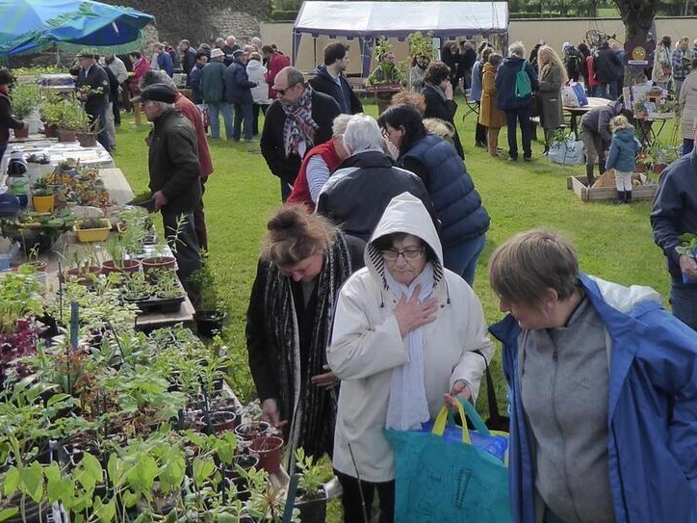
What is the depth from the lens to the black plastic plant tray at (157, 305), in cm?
451.2
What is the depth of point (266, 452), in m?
2.928
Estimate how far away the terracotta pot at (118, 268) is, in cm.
496.3
